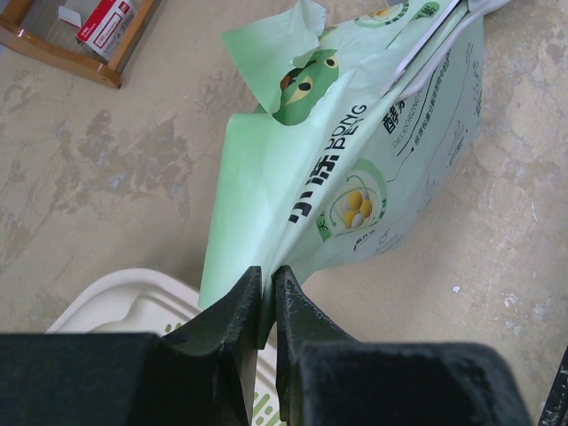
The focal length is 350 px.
Work out how far point [182, 129] is from the camera's viewpoint.
1) 21.0 centimetres 2) 11.6 centimetres 3) 68.9 centimetres 4) 38.0 centimetres
4) 38.0 centimetres
distance point [182, 129] and point [452, 60]
1) 27.6 centimetres 2) 45.0 centimetres 3) 73.3 centimetres
1) 27.6 centimetres
Straight-line distance, point [183, 331] to point [148, 235]?
1) 15.3 centimetres 2) 31.1 centimetres 3) 63.3 centimetres 4) 7.5 centimetres
2) 31.1 centimetres
Who's closer to the camera, point [183, 331] or point [148, 235]?
1) point [148, 235] 2) point [183, 331]
2) point [183, 331]
distance camera point [94, 82]
1) 18.9 centimetres 2) 40.9 centimetres
2) 40.9 centimetres
